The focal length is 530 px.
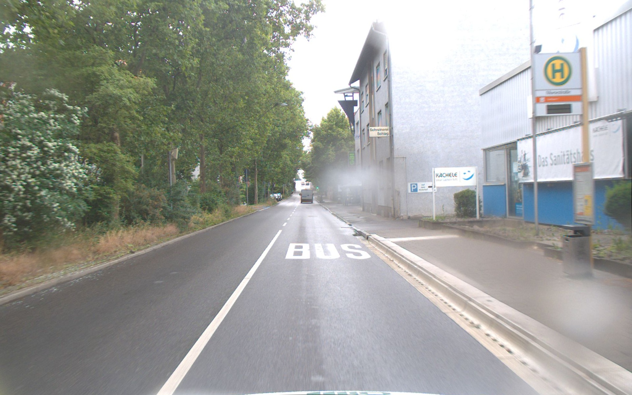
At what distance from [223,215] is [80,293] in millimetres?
21782

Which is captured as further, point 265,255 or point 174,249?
point 174,249

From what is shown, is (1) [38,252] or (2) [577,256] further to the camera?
(1) [38,252]

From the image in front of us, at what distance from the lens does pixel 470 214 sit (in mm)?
21834

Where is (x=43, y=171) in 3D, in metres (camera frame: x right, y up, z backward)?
(-5.46, 0.42, -10.45)

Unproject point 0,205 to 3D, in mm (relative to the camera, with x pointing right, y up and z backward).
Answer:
(-5743, -191, -9520)

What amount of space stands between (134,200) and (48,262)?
302 inches

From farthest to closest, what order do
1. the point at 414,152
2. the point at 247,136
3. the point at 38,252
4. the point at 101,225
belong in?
the point at 247,136 > the point at 414,152 > the point at 101,225 > the point at 38,252

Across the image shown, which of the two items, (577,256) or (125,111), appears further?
(125,111)

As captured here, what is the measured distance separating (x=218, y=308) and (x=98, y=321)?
1.48m

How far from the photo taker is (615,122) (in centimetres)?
1268

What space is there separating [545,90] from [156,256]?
10093 mm

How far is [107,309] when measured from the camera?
7.21 meters

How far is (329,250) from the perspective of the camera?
14.5 metres

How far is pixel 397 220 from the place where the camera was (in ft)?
86.0

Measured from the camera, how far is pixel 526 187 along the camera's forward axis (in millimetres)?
21271

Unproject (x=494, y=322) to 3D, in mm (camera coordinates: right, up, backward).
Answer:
(2022, -1417, -6182)

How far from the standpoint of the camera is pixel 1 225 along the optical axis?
9.91 metres

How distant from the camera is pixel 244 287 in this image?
875cm

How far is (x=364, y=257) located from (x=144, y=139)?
30.2 feet

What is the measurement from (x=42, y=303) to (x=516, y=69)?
1679 cm

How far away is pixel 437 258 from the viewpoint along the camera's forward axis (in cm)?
1100

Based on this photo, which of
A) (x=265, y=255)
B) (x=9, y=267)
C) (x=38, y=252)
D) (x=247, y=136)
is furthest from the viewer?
(x=247, y=136)
